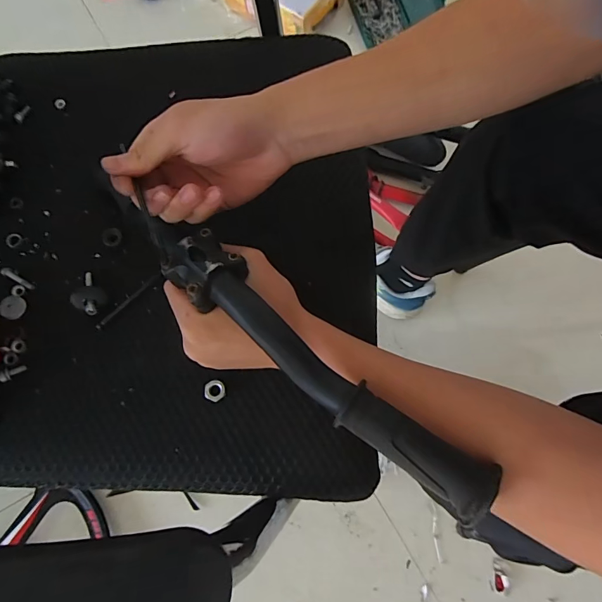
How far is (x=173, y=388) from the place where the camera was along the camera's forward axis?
0.316 m

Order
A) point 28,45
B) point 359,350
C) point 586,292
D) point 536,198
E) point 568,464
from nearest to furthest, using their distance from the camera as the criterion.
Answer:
point 568,464
point 359,350
point 536,198
point 586,292
point 28,45

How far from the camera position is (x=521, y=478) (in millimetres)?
211

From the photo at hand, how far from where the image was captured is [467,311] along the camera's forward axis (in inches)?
34.96

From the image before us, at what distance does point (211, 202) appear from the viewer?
25.6cm

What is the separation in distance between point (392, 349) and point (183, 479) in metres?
0.597

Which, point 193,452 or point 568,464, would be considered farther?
point 193,452

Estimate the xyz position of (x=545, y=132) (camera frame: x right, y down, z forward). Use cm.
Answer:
(23.8, -16.4, 41.1)

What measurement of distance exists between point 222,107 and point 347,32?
3.314 feet

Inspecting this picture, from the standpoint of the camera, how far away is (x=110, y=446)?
11.84 inches

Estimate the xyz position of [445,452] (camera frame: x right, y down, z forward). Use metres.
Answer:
(0.077, 0.082, 0.216)

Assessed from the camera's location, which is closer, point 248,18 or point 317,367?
point 317,367

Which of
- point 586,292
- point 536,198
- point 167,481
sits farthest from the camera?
point 586,292

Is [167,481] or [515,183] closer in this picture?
[167,481]

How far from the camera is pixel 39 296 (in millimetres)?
342

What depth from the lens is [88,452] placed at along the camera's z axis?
0.299 m

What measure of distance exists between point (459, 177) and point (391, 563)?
64.6 cm

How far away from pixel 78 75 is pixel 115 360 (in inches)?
12.88

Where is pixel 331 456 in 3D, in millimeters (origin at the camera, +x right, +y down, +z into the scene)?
(23, 124, 309)

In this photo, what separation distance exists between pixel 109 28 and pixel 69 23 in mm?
96

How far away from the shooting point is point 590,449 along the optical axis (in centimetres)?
21.5

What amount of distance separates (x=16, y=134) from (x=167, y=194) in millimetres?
267

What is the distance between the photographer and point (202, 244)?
10.03 inches
